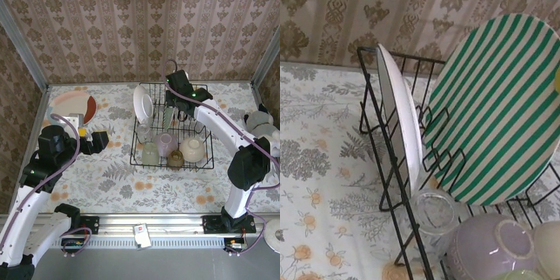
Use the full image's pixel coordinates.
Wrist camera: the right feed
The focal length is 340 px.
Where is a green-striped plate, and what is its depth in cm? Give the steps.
Pixel: (499, 108)
Opposite edges: (459, 200), (538, 19)
Span in pixels = sqrt((538 - 459)**2 + (200 - 19)**2) = 197 px
Actual span ~ 23.5 cm
Distance from the camera = focal length * actual span / span in pixels = 340 * 23.5 / 197 = 40.6 cm
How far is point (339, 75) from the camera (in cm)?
60.7
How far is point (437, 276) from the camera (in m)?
0.435
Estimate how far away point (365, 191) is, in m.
0.474
